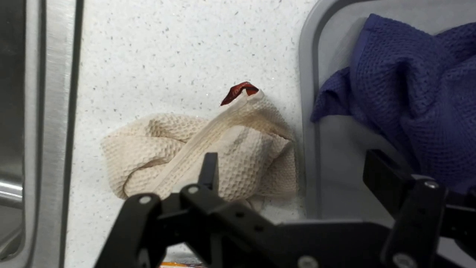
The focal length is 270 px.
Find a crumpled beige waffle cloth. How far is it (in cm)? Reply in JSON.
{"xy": [238, 159], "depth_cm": 21.2}
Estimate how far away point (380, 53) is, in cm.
21.0
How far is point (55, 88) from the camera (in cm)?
26.0
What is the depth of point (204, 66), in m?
0.26
